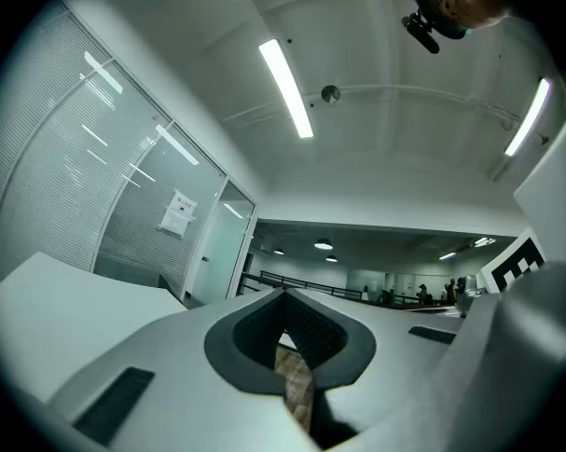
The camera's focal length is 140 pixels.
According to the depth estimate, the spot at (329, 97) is 109 cm from the camera.
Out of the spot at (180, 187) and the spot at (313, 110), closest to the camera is the spot at (180, 187).
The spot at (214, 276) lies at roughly 259 cm from the camera.
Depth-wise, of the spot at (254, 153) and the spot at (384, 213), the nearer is the spot at (384, 213).
